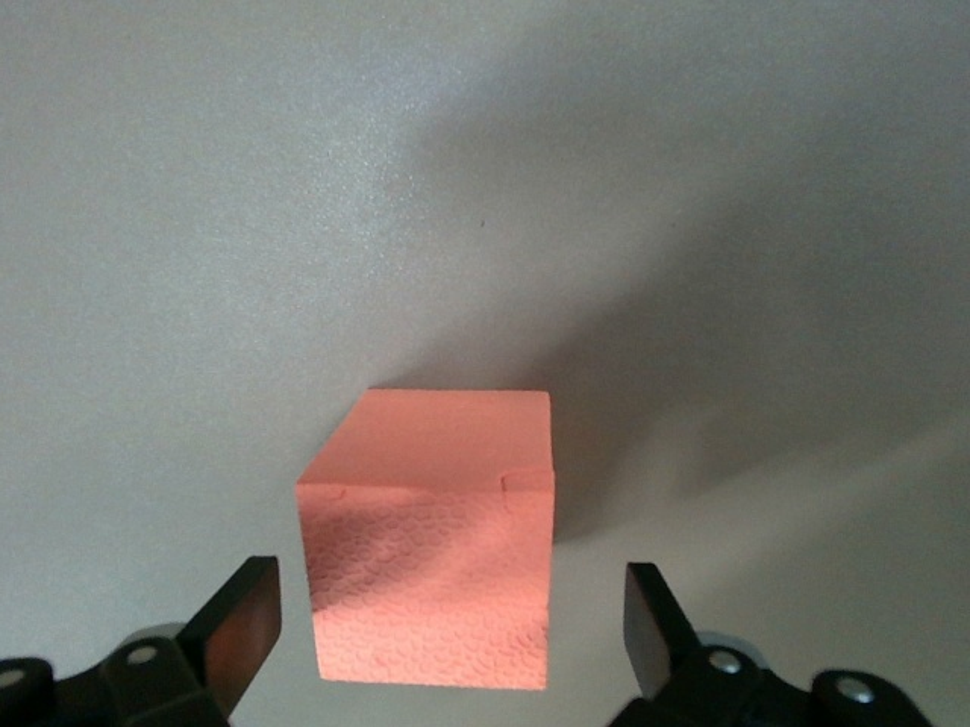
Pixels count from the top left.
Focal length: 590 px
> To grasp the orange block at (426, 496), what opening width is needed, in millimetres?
58
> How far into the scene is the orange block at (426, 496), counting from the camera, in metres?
0.134
